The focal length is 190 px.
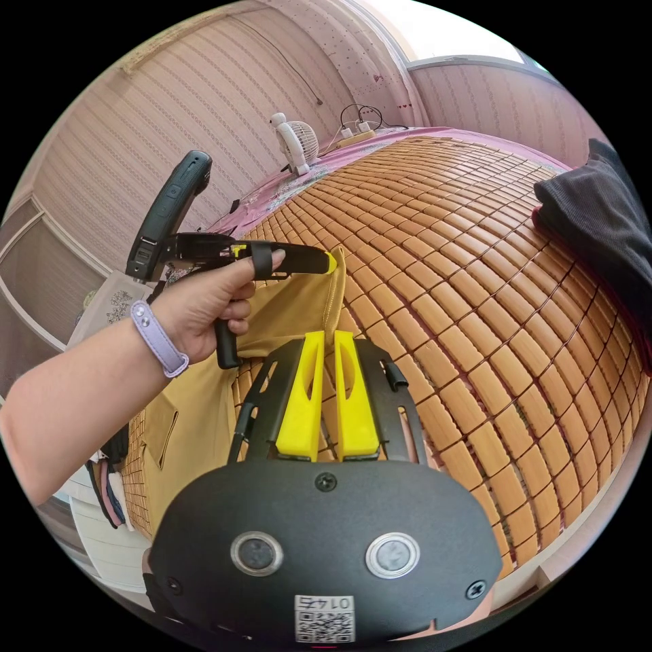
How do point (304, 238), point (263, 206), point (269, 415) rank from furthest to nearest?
1. point (263, 206)
2. point (304, 238)
3. point (269, 415)

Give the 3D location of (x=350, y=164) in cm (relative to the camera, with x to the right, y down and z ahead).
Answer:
(7.7, -47.7, 42.0)

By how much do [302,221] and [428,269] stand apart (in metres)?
0.29

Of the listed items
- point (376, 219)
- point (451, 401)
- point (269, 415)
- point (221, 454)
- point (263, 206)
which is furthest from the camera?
point (263, 206)

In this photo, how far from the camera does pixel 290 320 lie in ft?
0.71

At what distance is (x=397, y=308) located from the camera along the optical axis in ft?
0.53

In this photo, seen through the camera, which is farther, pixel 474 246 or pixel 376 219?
pixel 376 219

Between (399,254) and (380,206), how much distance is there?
0.13 metres

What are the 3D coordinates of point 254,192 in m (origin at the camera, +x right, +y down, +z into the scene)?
(-0.408, -0.824, 0.914)

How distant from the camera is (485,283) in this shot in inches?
5.02

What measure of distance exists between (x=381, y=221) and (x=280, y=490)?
0.933 feet

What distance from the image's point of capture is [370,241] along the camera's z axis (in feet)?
0.72

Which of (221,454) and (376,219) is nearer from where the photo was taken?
(221,454)

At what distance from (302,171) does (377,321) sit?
751 mm

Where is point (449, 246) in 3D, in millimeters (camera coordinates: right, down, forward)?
(130, -87, 161)

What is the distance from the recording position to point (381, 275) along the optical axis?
18.5cm

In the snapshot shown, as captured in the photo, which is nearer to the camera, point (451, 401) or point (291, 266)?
point (451, 401)

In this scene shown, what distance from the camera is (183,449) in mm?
217

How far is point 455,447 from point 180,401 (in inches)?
15.62

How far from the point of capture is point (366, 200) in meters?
0.28

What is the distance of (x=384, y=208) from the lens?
0.797 feet

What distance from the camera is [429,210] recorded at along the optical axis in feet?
0.64

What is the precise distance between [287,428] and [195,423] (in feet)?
0.86
